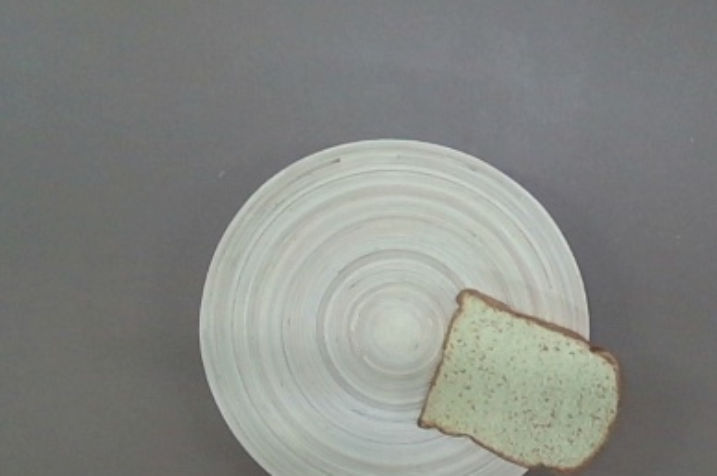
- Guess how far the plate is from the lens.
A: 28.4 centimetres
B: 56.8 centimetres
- B: 56.8 centimetres
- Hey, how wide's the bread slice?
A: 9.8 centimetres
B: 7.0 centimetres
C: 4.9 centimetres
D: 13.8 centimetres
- D: 13.8 centimetres
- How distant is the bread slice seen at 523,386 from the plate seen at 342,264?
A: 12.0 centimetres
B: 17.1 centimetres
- B: 17.1 centimetres
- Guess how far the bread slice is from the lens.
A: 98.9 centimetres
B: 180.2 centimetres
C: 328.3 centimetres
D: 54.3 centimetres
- D: 54.3 centimetres
